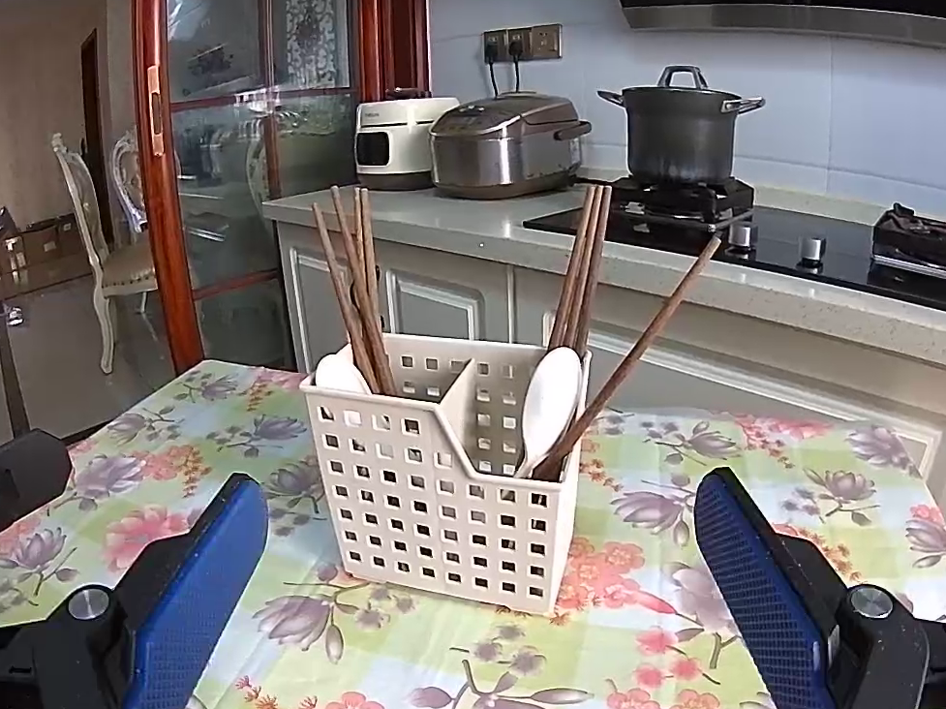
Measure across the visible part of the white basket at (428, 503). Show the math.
Actual span ≈ 16.0 cm
Edges: (424, 590), (449, 339)
Apparent span = √((449 - 424)² + (590 - 339)²) = 252 px
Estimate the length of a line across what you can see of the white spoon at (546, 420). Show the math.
Actual span ≈ 6.4 cm
Edges: (538, 461), (561, 347)
Apparent span = √((561 - 538)² + (461 - 347)²) = 116 px
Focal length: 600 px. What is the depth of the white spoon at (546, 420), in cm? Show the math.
Distance from the camera = focal length × actual span / apparent span = 600 × 6.4 / 116 = 33.1 cm
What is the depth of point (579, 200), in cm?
117.1
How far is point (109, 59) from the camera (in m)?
3.897
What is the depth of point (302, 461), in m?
0.507
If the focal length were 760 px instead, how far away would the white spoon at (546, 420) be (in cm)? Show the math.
Distance from the camera = focal length × actual span / apparent span = 760 × 6.4 / 116 = 41.9 cm
